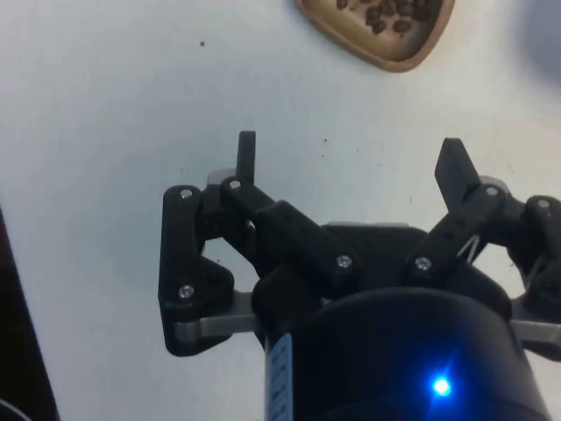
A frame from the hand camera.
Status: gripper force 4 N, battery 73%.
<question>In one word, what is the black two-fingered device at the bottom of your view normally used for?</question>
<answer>Gripping</answer>
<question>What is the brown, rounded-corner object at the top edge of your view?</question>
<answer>It is a shallow wooden dish or tray holding small dark brown pieces.</answer>
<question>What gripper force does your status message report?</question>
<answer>4 N</answer>
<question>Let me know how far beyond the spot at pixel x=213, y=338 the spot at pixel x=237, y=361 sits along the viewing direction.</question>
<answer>Around 15 inches.</answer>
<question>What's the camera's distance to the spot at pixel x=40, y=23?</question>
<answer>Around 14 inches.</answer>
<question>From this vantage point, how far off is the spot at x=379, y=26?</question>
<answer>Around 13 inches.</answer>
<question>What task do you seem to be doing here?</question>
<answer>Possibly reaching toward a container of beans</answer>
